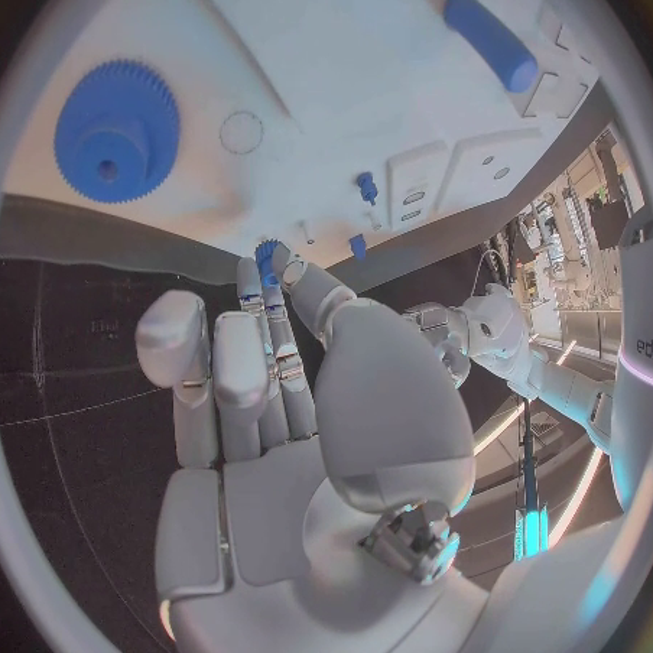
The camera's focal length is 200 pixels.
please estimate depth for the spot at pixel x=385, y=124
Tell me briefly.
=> It's about 9.5 cm away.
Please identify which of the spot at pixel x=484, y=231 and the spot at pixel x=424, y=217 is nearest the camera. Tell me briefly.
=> That's the spot at pixel x=424, y=217.
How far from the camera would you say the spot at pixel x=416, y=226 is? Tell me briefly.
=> The camera is 26.1 cm from the spot at pixel x=416, y=226.
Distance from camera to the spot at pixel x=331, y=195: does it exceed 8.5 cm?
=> yes
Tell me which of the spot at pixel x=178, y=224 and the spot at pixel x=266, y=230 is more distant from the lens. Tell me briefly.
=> The spot at pixel x=266, y=230 is farther.
